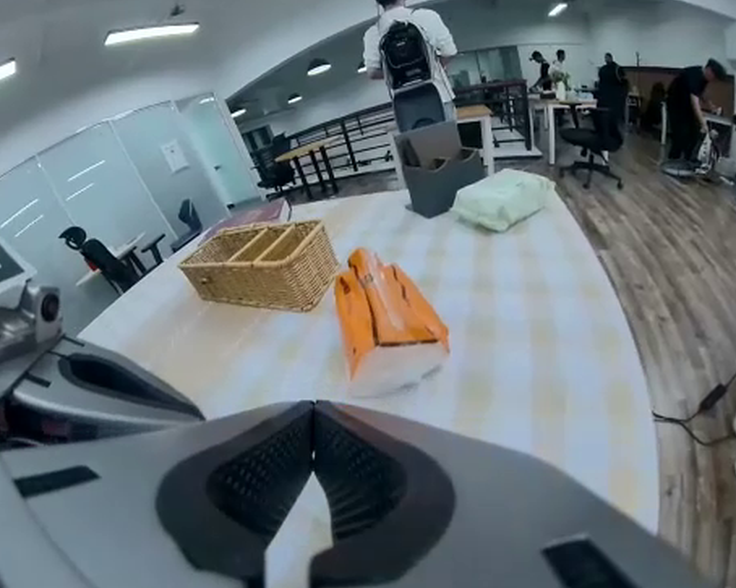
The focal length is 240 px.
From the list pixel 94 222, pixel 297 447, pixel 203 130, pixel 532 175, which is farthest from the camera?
pixel 203 130

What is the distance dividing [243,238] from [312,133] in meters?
3.845

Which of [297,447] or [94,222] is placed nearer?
[297,447]

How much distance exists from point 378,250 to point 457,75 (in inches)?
185.07

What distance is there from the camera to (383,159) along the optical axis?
342.1 cm

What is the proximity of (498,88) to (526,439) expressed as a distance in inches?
166.62

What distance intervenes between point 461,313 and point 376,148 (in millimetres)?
3762

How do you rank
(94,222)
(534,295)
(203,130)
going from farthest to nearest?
(203,130), (94,222), (534,295)

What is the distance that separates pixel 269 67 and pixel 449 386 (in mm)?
4307

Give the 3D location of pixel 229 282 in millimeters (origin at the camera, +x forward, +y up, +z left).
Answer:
(355, 18, 224)

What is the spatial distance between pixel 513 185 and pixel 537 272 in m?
0.171

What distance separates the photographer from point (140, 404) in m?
0.089

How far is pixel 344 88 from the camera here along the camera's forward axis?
3.460m

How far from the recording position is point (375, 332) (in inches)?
7.96

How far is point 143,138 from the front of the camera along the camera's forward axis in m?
1.963

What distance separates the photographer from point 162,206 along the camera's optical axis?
2.383m

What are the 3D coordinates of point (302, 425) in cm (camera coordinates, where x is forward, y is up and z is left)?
(9.5, -5.7, 2.6)

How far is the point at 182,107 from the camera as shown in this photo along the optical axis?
2.396m

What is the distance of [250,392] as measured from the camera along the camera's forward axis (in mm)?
252

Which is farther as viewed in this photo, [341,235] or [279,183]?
[279,183]

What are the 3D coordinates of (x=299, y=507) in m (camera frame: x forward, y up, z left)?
(0.159, -0.177, 0.048)

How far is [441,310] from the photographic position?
292 millimetres

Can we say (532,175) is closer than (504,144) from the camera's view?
Yes
